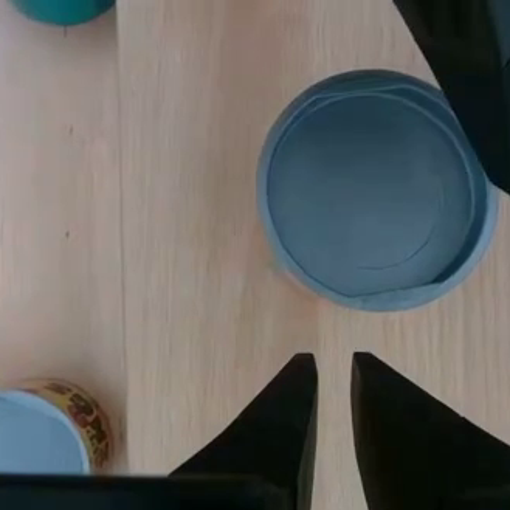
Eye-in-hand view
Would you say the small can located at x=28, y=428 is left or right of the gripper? left
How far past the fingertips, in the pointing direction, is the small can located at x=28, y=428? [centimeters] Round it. 7 cm
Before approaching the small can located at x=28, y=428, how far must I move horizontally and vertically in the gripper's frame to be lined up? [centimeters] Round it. 11 cm left; 7 cm down
